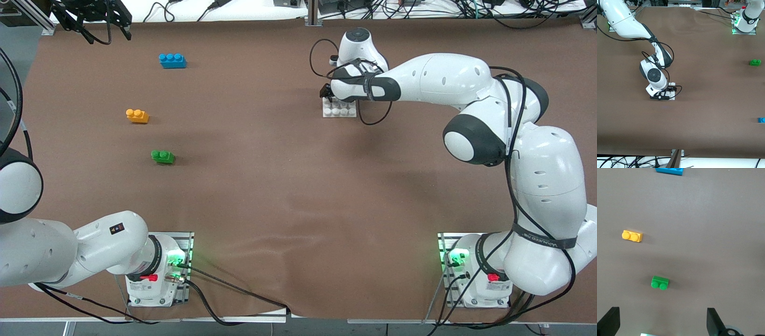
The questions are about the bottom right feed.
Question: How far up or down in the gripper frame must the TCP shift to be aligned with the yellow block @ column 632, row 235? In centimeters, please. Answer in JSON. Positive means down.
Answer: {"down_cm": -9.9}

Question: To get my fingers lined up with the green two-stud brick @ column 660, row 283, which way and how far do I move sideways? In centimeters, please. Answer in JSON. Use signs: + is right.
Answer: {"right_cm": -4.1}

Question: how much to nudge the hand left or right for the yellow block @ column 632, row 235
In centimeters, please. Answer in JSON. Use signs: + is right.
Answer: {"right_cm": -13.5}

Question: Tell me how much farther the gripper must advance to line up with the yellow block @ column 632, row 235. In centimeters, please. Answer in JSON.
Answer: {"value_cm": 37.2}

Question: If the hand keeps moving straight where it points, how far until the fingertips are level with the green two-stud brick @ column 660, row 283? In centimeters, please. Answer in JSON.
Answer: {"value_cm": 39.5}

